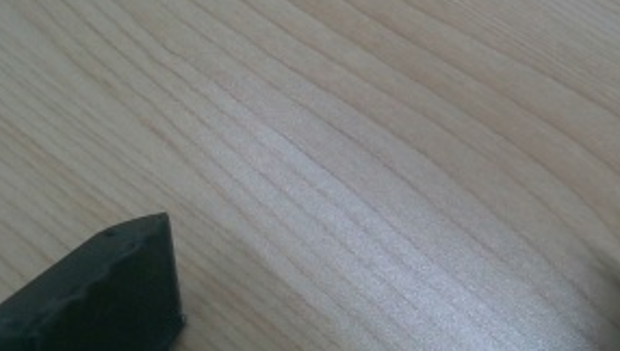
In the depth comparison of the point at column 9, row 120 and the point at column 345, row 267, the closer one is the point at column 345, row 267.
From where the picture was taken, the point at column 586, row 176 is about 10.4 cm away.
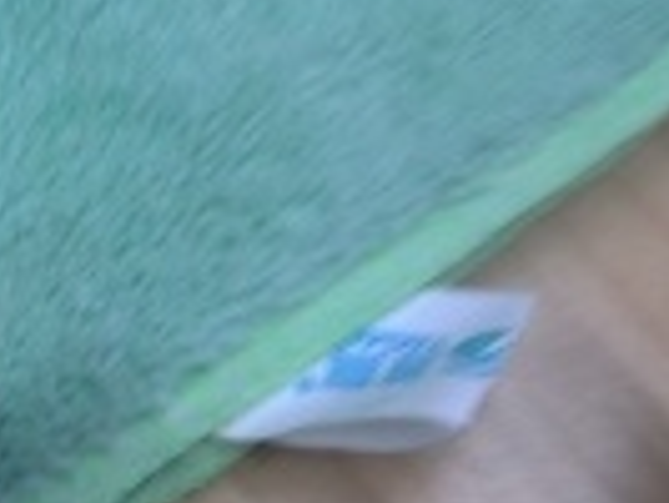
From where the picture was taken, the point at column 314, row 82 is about 12.4 cm away.
